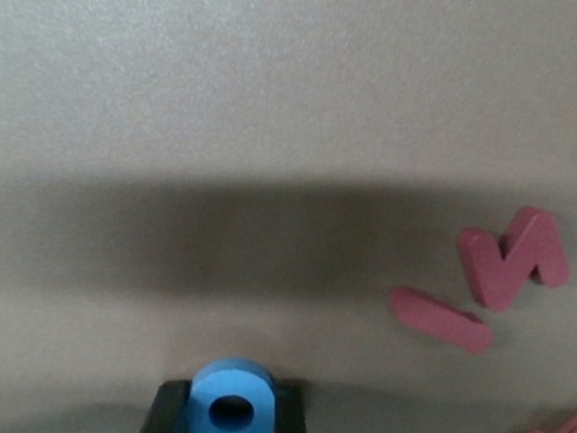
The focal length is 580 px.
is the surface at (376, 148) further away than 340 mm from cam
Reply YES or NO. NO
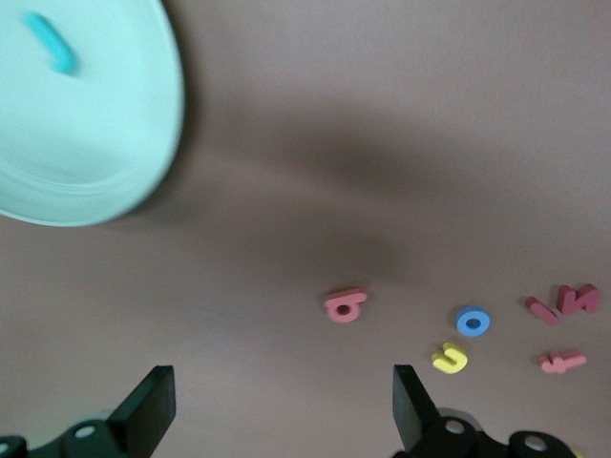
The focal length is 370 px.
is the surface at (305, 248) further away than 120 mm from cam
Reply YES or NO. YES
